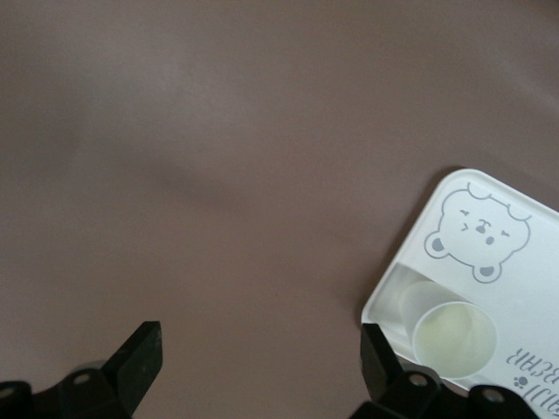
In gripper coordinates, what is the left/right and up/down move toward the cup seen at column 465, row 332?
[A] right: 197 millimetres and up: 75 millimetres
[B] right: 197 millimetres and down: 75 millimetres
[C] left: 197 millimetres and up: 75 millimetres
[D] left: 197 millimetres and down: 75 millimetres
B
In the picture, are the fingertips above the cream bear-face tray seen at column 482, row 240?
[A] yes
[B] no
B
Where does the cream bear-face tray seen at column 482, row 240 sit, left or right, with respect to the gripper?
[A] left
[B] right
B
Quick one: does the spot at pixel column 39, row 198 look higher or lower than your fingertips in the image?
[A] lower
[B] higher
B
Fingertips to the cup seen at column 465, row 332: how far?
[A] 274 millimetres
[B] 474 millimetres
A
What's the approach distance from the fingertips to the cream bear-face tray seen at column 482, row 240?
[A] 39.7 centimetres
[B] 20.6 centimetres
B
